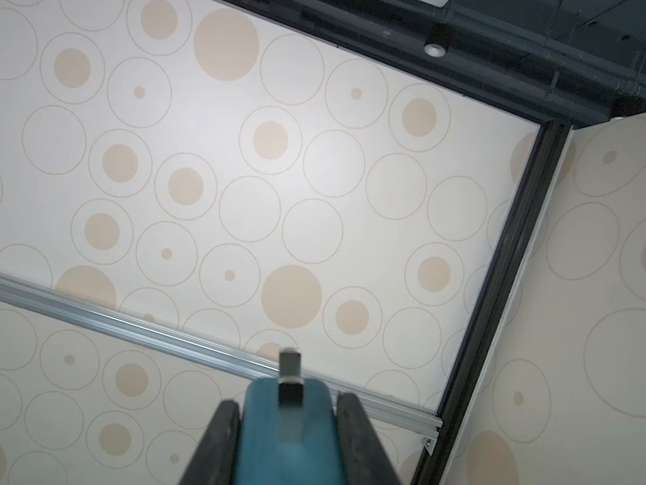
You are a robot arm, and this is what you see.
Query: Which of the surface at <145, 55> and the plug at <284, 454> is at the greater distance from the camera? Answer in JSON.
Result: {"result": "surface at <145, 55>"}
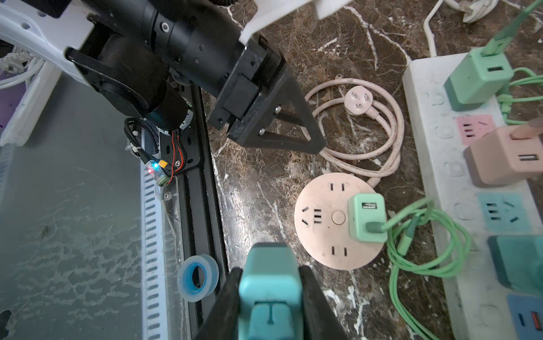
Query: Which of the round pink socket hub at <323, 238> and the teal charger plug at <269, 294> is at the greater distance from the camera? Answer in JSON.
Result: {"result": "round pink socket hub"}
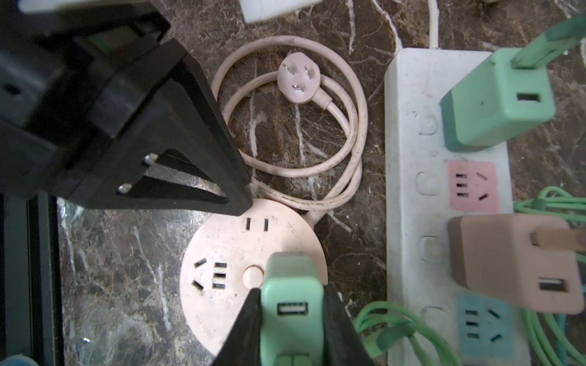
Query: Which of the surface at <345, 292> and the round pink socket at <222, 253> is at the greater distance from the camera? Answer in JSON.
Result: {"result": "surface at <345, 292>"}
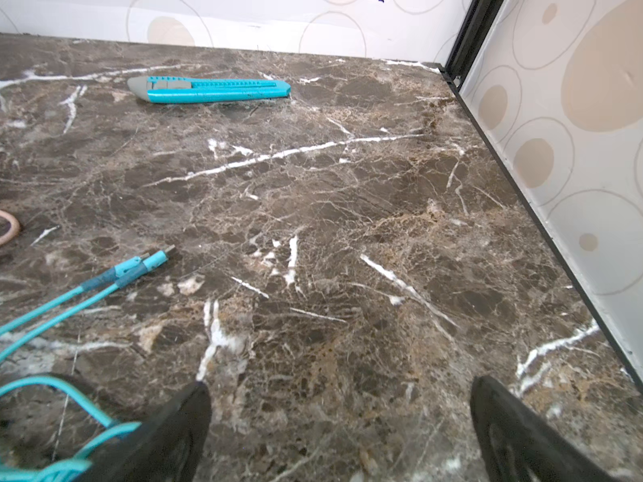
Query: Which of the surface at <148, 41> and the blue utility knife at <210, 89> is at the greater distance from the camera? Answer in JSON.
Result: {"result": "surface at <148, 41>"}
